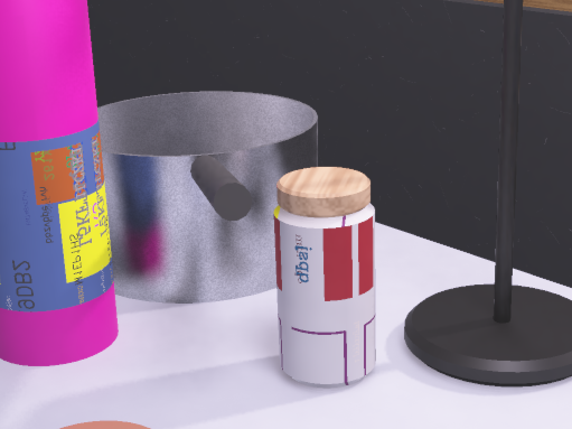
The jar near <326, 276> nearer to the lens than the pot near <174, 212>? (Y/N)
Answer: Y
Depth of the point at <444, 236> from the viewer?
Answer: 131.1 cm
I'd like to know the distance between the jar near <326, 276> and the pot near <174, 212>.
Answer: 17.6 cm
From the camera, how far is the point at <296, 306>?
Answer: 66.7 cm
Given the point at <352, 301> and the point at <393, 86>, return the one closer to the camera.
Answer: the point at <352, 301>
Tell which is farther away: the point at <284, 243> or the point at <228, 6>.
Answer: the point at <228, 6>
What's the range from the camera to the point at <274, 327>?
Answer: 77.0 cm
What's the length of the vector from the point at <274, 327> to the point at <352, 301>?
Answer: 12.1 cm
